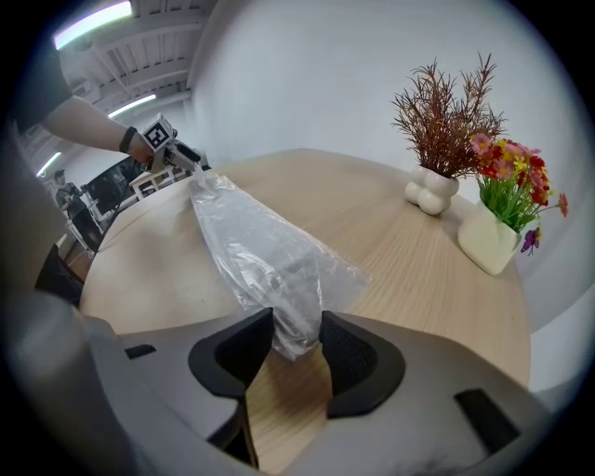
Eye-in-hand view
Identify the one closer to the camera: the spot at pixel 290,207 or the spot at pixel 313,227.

spot at pixel 313,227

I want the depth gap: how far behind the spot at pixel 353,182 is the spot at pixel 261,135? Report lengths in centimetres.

74.7

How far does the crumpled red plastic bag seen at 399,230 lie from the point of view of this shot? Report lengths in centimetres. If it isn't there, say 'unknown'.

unknown

